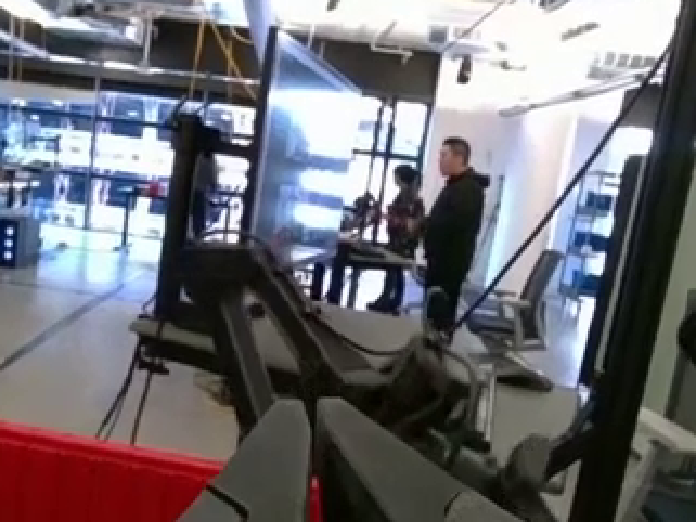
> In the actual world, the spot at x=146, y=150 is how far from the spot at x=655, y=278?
5680 mm
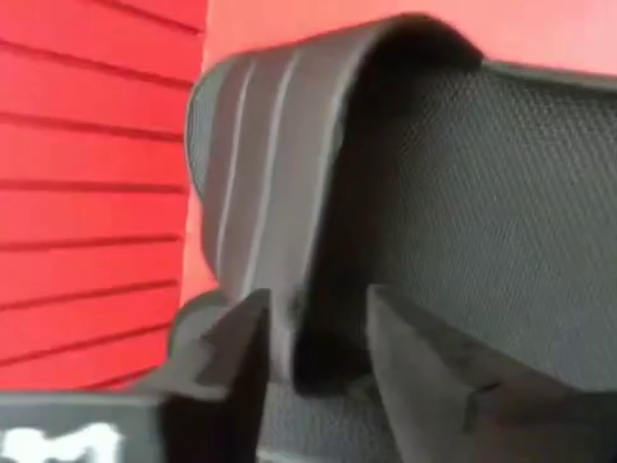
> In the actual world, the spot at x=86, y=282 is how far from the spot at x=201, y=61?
140 mm
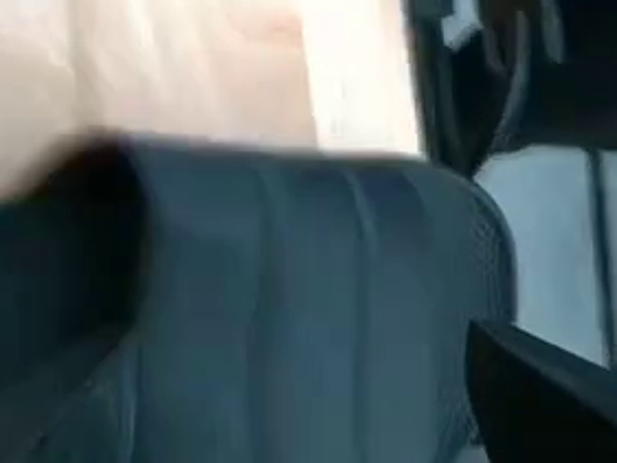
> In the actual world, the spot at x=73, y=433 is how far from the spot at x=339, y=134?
137 mm
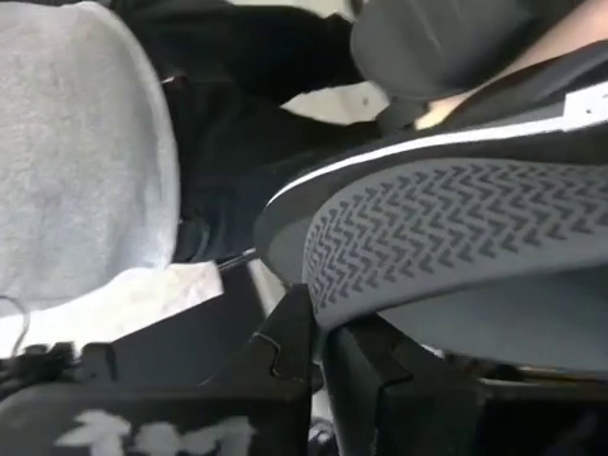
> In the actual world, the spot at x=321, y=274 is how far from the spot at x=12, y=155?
455 mm
